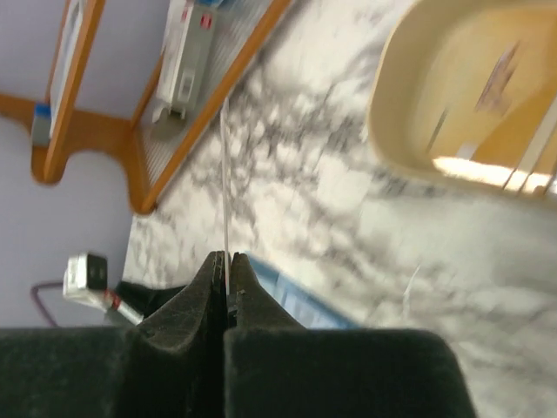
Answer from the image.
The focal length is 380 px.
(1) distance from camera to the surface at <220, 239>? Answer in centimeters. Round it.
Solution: 43cm
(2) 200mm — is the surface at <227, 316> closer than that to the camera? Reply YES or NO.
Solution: YES
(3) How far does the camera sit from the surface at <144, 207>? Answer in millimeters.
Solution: 552mm
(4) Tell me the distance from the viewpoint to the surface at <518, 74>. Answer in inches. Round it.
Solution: 8in
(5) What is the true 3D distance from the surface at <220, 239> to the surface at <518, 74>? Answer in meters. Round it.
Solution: 0.31m
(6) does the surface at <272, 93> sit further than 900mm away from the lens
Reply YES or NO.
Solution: NO
